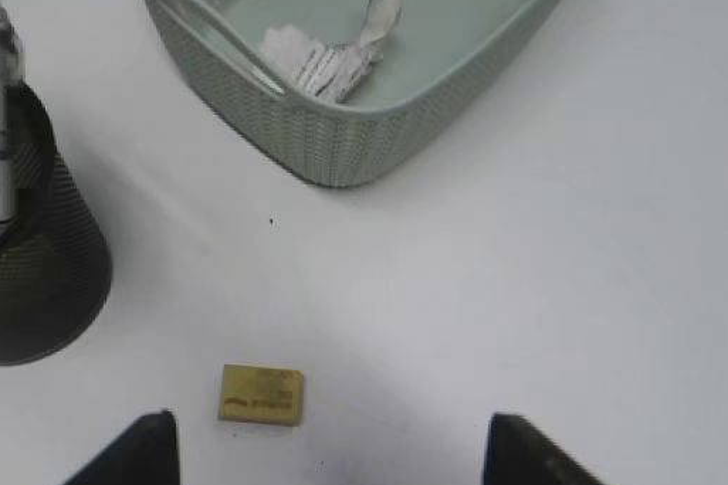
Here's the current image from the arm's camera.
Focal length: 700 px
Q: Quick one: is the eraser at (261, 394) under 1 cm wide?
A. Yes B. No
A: B. No
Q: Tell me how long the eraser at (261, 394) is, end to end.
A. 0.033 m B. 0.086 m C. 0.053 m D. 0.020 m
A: A. 0.033 m
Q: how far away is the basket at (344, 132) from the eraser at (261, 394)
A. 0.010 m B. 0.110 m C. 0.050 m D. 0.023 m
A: B. 0.110 m
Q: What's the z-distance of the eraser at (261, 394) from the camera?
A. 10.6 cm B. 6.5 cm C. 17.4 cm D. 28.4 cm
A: D. 28.4 cm
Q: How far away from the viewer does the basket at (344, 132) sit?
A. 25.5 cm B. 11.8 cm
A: A. 25.5 cm
